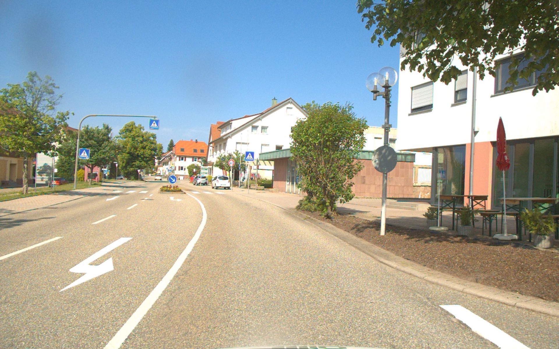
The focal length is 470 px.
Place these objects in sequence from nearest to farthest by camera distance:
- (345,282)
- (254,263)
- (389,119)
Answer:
(345,282)
(254,263)
(389,119)

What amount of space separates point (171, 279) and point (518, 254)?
17.9 ft

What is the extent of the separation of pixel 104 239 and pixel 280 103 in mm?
60452

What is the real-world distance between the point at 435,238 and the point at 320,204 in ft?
27.7

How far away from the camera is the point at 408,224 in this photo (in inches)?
470

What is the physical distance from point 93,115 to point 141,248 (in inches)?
1276

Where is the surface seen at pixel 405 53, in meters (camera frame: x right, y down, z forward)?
(2.25, -2.10, 8.72)

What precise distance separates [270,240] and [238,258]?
242 centimetres

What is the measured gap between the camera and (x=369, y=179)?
35308 millimetres

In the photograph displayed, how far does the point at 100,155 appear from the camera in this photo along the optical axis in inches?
1862

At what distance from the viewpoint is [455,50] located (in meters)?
7.37

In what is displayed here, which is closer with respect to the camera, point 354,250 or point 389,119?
point 354,250

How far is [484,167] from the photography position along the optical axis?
17.7 meters

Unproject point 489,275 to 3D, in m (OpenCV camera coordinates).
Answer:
(2.95, 1.42, 6.75)

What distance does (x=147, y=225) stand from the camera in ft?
43.2

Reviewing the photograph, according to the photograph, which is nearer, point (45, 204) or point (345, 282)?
point (345, 282)

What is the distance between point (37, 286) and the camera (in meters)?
6.10

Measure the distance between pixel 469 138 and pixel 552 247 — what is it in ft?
36.6

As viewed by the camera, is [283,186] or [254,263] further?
[283,186]

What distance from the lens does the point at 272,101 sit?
76.6 m

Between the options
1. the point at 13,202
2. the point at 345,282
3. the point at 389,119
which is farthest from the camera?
the point at 13,202

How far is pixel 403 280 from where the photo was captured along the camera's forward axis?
6.79 m

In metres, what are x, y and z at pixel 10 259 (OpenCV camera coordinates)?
(-4.55, 1.39, 7.83)
